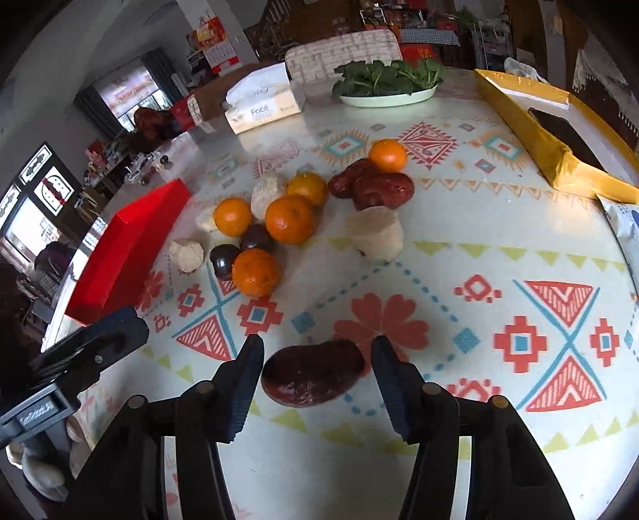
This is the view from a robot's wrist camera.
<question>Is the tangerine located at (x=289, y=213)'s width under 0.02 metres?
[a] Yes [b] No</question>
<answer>[b]</answer>
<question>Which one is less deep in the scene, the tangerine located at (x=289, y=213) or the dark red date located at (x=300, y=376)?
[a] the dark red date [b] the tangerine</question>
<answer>[a]</answer>
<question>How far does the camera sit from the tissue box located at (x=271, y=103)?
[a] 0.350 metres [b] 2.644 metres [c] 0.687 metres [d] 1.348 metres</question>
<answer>[a]</answer>
